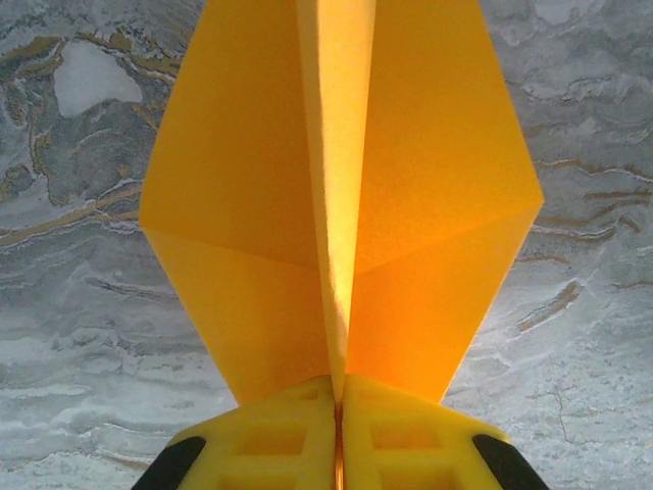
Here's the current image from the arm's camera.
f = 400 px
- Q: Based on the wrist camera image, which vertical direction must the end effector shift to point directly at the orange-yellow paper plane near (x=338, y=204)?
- up
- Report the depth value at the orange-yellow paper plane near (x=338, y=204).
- 71mm
